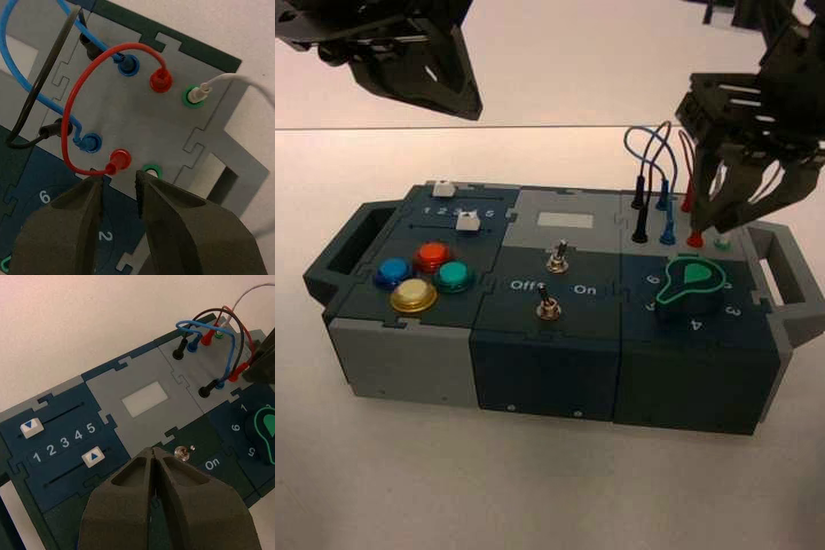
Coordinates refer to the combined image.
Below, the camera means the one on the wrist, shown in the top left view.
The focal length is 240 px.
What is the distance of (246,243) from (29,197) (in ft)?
0.51

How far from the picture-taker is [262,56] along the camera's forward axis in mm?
234

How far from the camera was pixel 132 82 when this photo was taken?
16.2 centimetres

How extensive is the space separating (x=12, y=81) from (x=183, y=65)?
0.12 meters

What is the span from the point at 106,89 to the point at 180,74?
0.05 m

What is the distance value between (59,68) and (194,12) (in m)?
0.14

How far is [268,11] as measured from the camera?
229 mm

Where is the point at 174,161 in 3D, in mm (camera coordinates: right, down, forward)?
(24, 16, 166)

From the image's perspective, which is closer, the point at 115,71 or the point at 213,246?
the point at 213,246

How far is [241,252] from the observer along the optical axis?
74 millimetres

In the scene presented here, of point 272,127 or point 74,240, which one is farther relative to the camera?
point 272,127

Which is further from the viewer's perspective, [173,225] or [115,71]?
[115,71]

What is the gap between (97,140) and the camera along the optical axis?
166 mm

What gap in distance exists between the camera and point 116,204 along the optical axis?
0.566 ft

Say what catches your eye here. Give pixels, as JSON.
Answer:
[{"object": "light grey wire panel", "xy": [140, 120]}]

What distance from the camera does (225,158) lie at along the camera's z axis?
0.16 metres

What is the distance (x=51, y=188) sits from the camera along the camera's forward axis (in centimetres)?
17.5

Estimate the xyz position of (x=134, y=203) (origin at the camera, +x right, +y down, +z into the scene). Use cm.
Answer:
(-0.3, 4.6, 17.2)
